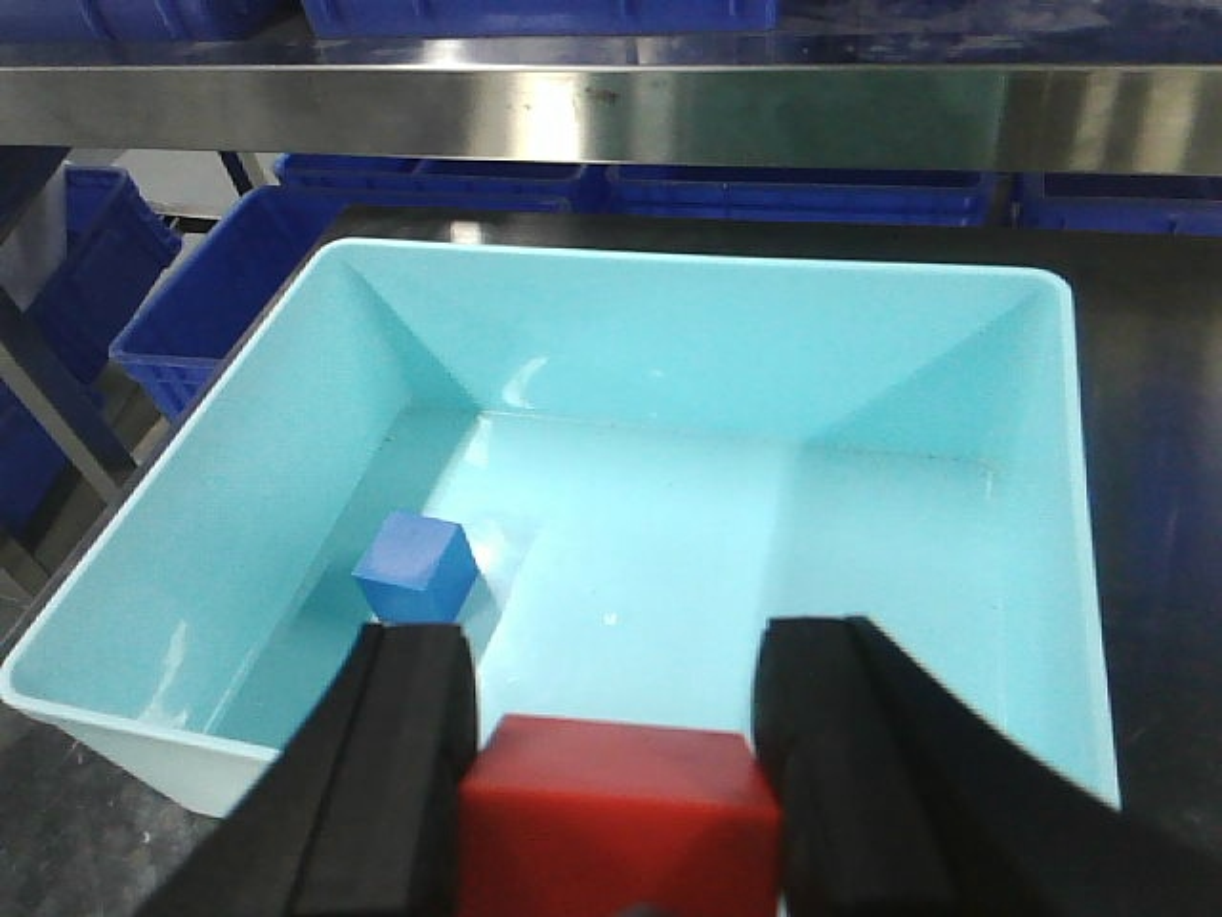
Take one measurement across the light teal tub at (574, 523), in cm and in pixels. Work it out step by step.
Actual span ≈ 32.5 cm
Endpoints: (103, 532), (1088, 515)
Apparent span = √((1088 − 103)² + (532 − 515)²) = 985 px
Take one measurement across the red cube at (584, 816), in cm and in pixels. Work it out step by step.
Actual span ≈ 3.1 cm
Endpoints: (461, 816), (778, 816)
Apparent span = 778 − 461 = 317 px
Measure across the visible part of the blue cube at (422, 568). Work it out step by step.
Actual span ≈ 5.3 cm
Endpoints: (354, 568), (478, 568)
Apparent span = 478 − 354 = 124 px
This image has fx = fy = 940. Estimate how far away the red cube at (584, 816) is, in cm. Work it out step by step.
Distance = focal length × actual span / apparent span = 940 × 3.1 / 317 = 9.2 cm
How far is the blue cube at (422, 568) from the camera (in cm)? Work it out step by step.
Distance = focal length × actual span / apparent span = 940 × 5.3 / 124 = 40.2 cm
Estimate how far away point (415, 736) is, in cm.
8.7
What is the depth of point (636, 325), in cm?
42.3
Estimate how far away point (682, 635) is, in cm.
38.4
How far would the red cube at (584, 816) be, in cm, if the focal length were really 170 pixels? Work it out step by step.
Distance = focal length × actual span / apparent span = 170 × 3.1 / 317 = 1.7 cm
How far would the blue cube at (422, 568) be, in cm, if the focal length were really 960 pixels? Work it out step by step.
Distance = focal length × actual span / apparent span = 960 × 5.3 / 124 = 41.0 cm
